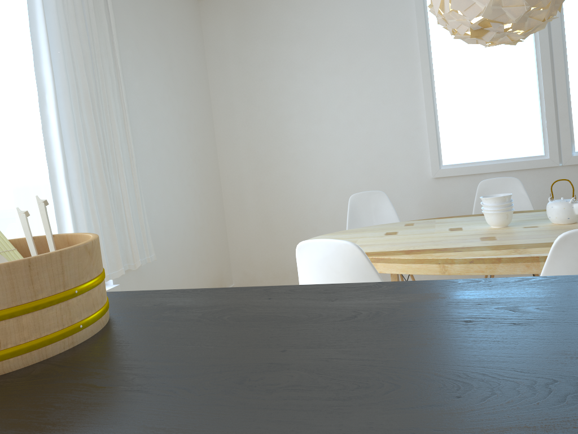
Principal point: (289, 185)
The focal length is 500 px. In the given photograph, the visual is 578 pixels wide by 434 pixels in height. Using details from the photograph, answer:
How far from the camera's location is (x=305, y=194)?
441cm

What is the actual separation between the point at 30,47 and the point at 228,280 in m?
2.63

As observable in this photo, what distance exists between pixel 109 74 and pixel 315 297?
8.82 feet

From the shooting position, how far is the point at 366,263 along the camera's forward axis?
5.27ft

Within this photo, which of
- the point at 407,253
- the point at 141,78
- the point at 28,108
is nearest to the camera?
the point at 407,253

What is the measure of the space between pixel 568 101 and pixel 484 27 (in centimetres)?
198

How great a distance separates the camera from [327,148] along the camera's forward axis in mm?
4319

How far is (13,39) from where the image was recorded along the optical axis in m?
2.61

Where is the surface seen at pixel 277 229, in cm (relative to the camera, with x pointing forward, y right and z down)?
(451, -10, 40)

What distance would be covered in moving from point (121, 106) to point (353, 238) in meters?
1.70

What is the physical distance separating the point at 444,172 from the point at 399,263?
7.08ft

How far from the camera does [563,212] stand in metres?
2.33

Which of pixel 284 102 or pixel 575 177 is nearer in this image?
pixel 575 177

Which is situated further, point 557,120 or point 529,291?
point 557,120

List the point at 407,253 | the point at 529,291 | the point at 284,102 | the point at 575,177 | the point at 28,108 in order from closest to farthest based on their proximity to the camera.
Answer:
the point at 529,291 < the point at 407,253 < the point at 28,108 < the point at 575,177 < the point at 284,102

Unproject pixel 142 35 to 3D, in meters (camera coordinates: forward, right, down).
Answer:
(3.61, -1.06, -1.08)

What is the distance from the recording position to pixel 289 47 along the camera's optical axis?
14.2 ft

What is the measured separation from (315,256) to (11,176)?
1719 millimetres

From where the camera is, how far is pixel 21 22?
267 cm

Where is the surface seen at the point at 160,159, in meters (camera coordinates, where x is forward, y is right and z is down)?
(3.68, -0.95, -0.19)

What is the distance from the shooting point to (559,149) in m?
3.80

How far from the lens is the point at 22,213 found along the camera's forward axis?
1004mm
